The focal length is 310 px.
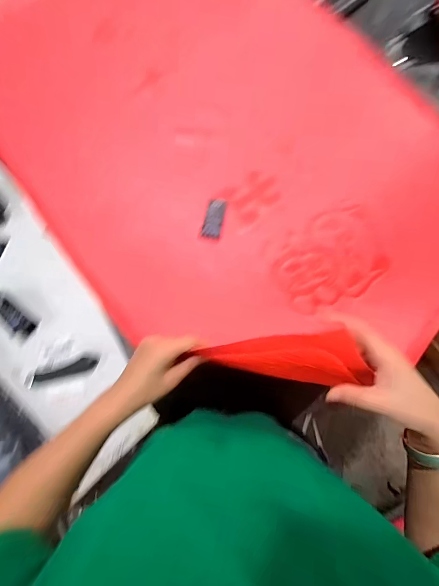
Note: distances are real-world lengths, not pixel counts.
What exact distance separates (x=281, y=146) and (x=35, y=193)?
482 mm

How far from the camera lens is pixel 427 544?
34.1 centimetres

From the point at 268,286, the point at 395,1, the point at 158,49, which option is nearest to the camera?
the point at 268,286

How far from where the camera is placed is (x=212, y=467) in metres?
0.296

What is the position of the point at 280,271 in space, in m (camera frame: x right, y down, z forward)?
(0.113, -0.040, 0.566)

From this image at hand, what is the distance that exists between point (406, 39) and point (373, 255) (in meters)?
0.665

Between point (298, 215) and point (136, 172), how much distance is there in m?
0.324

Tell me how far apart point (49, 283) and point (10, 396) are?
0.237 meters

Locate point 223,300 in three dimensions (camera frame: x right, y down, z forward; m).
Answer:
(0.009, 0.012, 0.571)

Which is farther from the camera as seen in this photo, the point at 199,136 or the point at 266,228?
the point at 199,136

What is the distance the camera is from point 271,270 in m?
0.568

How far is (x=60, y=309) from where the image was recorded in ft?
2.241

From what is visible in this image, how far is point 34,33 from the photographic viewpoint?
665mm

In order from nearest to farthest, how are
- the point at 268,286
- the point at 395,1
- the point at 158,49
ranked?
the point at 268,286 → the point at 158,49 → the point at 395,1

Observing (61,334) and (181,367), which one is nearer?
(181,367)

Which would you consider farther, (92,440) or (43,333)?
(43,333)

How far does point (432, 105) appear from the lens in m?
0.605

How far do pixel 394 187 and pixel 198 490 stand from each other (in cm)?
59.7

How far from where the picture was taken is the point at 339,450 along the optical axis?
55.02 inches

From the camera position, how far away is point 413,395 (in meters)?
0.304

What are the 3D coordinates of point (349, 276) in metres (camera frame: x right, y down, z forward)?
(0.248, -0.033, 0.584)

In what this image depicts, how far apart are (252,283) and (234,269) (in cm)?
4.2

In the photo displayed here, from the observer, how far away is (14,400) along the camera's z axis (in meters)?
0.638
